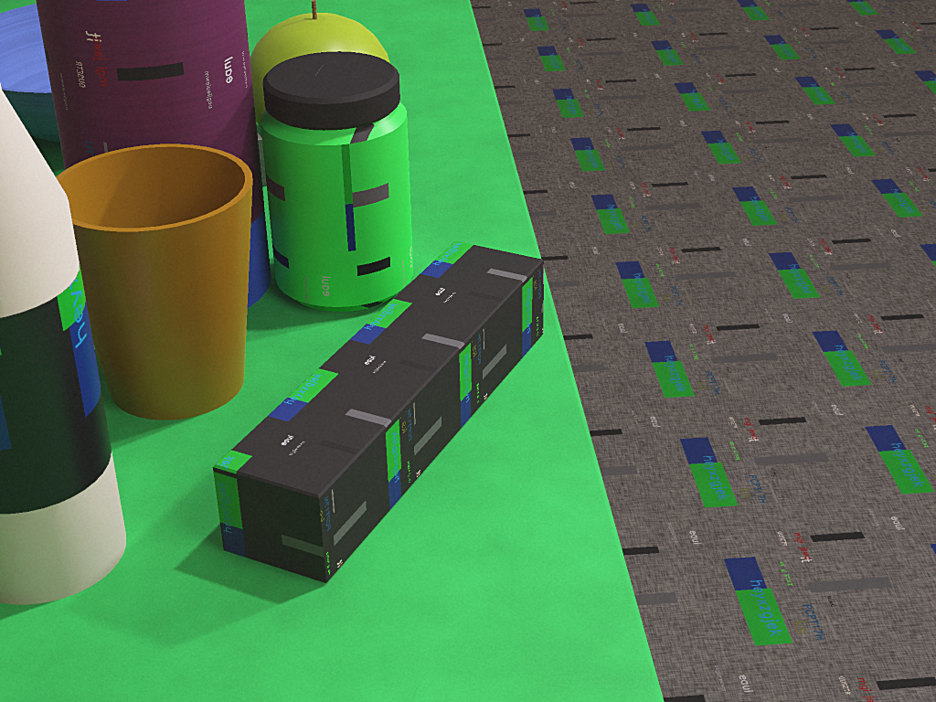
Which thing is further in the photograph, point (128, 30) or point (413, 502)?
point (128, 30)

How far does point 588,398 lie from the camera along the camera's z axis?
2.162 m

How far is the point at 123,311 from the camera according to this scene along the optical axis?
1.948ft

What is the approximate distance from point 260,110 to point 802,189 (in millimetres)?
2052

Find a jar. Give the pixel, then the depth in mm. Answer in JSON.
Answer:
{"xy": [337, 179], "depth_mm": 661}

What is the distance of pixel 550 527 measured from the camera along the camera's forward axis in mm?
562

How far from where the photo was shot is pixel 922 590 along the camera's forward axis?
1.796m

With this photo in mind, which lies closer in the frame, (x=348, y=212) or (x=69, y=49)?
(x=69, y=49)

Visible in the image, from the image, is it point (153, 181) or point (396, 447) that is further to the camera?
point (153, 181)

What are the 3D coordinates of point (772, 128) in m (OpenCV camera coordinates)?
(0.602, -0.440, 2.979)

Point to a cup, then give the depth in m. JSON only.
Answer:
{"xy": [164, 273], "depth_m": 0.583}

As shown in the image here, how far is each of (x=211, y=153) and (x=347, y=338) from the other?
0.350 feet

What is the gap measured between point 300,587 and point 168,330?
0.127 meters

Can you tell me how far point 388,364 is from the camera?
58.8 cm

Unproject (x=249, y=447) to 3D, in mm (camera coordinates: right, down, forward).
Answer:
(-79, 35, 542)

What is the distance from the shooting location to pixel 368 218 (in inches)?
26.60

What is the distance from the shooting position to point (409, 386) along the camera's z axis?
575 mm

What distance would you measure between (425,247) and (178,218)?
0.150 metres

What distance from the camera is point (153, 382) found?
0.615m
